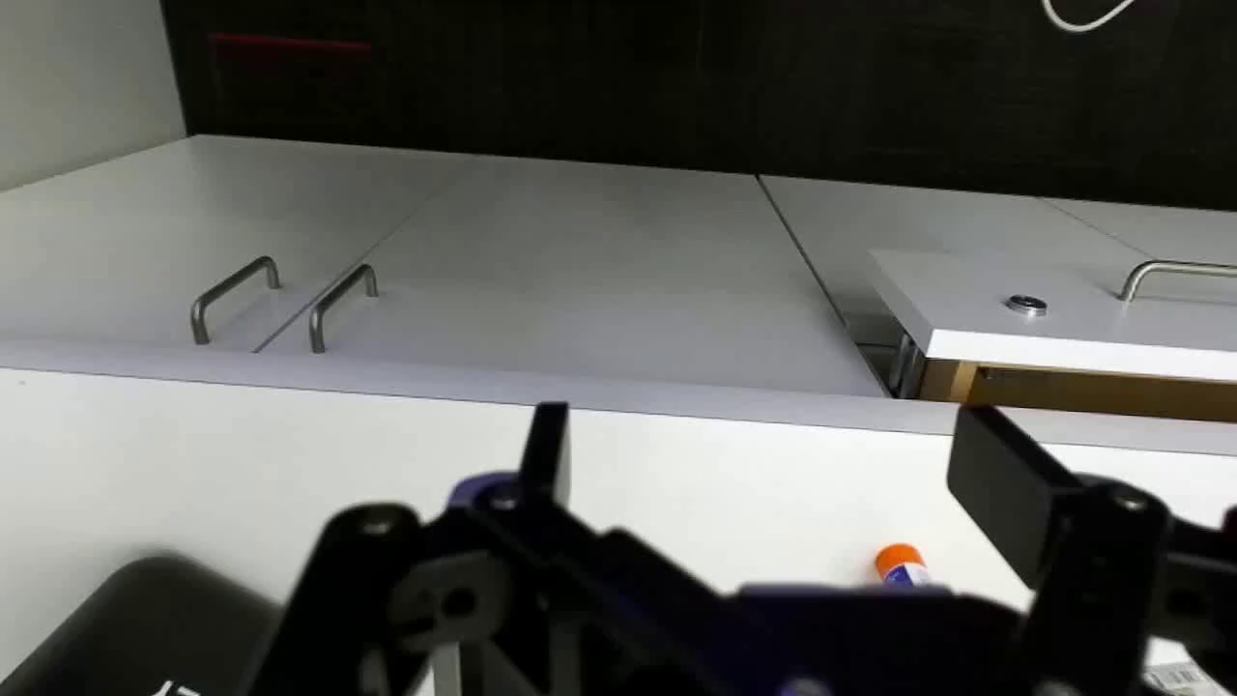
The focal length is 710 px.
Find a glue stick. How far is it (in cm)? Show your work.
Pixel: (900, 562)
Edges: (876, 565), (925, 565)
Size in the image = 925 - 876 = 49 px
Actual size: about 2.8 cm
Distance = focal length * actual size / size in the image = 710 * 2.8 / 49 = 40.6 cm
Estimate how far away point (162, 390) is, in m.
0.390
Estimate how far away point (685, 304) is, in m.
0.575
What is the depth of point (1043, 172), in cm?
118.6
